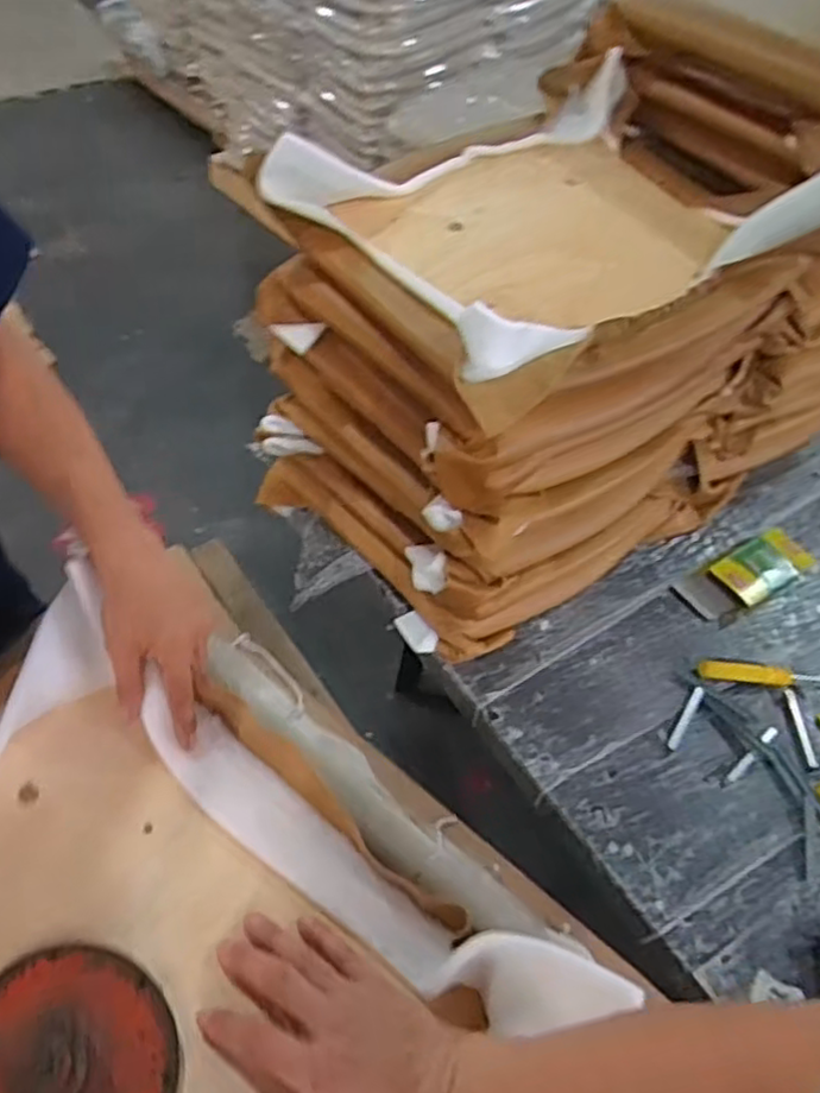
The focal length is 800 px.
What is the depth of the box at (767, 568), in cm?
114.3
